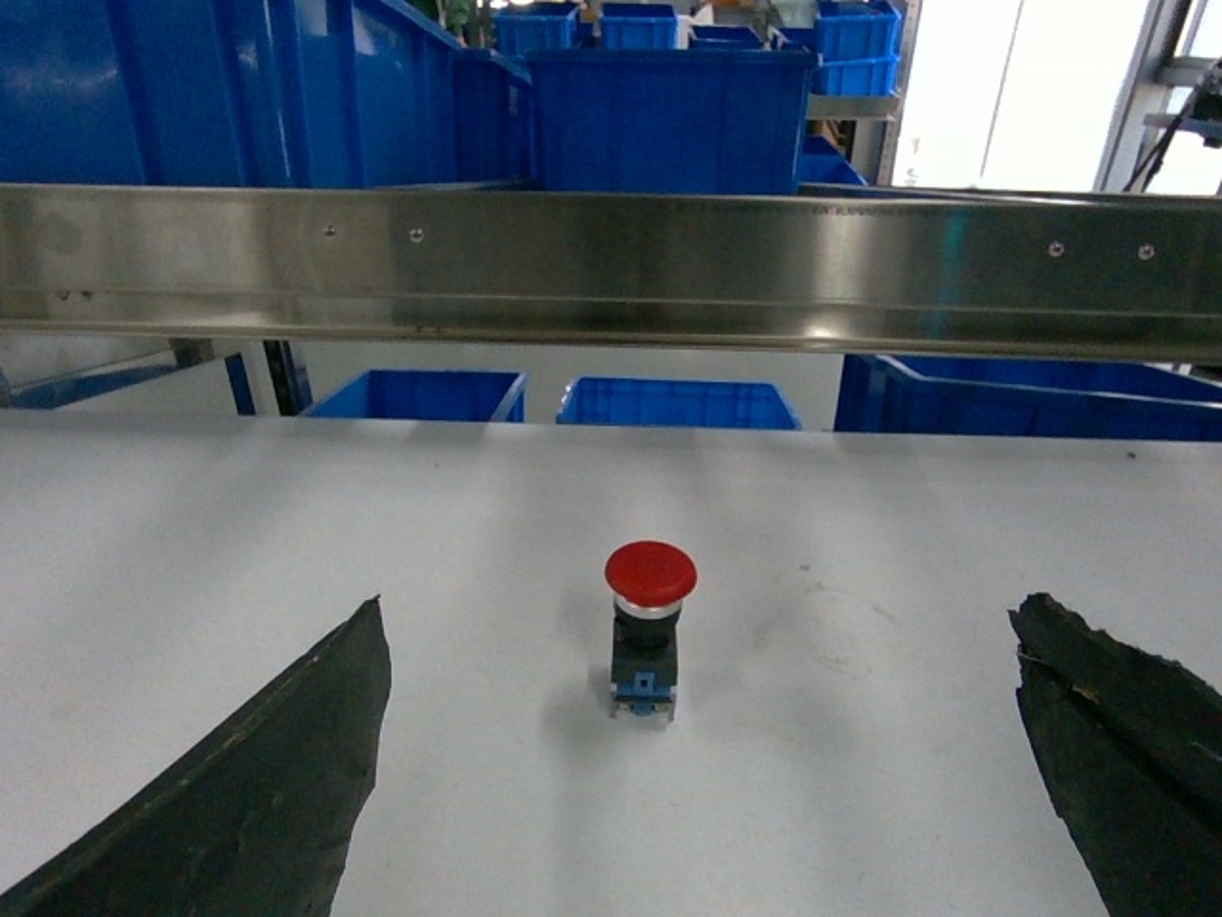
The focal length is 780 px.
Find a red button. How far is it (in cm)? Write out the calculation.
Location: (652, 574)
Edge pixels: (606, 574), (695, 574)
Size in the image = 695 − 606 = 89 px
Real size ≈ 3.7 cm
Distance = focal length × real size / size in the image = 780 × 3.7 / 89 = 32.4 cm
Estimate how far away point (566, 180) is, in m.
0.955
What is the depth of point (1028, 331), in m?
0.516
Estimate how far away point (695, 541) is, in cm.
47.1
